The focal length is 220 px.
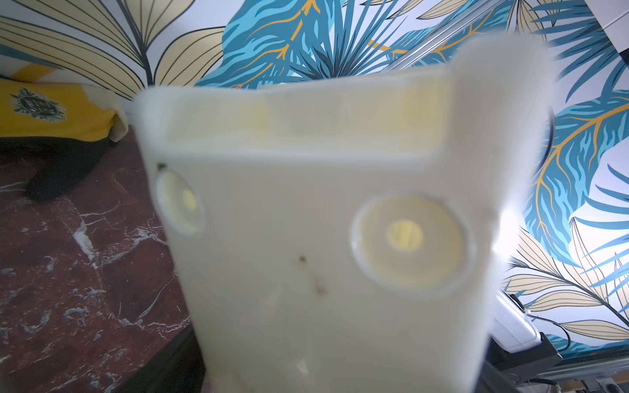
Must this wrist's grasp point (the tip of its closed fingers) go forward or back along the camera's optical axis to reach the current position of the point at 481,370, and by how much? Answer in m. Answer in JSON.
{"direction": "back", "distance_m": 0.032}

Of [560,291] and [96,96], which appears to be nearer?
[96,96]

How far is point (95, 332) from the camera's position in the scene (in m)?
0.227

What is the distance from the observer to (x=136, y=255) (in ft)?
0.943

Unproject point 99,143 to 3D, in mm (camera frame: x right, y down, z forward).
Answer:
(-268, -62, 275)

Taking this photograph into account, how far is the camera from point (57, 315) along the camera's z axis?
0.691 ft

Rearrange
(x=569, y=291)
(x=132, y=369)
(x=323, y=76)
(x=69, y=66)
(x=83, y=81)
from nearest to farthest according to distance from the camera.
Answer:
(x=132, y=369)
(x=69, y=66)
(x=83, y=81)
(x=323, y=76)
(x=569, y=291)

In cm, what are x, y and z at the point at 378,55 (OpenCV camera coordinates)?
(19.4, -39.5, 66.2)

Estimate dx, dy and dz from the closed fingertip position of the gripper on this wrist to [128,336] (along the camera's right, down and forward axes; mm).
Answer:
(-209, 97, 152)

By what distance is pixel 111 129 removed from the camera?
298 millimetres

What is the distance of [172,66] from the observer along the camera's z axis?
0.352 m

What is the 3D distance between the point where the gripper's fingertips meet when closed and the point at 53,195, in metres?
0.318

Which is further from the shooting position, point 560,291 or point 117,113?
point 560,291

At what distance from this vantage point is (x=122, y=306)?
10.01 inches

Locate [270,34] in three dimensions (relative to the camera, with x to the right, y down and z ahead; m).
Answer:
(-0.078, -0.273, 0.397)

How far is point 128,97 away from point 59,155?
6.08 inches

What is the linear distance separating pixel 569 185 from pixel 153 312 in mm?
1013

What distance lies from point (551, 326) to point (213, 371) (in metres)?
1.052

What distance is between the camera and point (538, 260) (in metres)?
0.676

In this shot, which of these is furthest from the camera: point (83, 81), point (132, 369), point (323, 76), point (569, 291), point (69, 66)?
point (569, 291)

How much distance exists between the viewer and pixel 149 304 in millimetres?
277

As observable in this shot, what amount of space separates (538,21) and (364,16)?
21.06 inches

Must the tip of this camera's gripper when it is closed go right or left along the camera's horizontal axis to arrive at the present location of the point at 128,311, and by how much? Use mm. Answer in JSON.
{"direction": "left", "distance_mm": 216}

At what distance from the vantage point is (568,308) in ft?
2.201

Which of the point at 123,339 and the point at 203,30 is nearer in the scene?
the point at 123,339

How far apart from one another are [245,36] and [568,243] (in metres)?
0.987

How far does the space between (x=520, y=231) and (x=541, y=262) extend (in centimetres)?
10.6
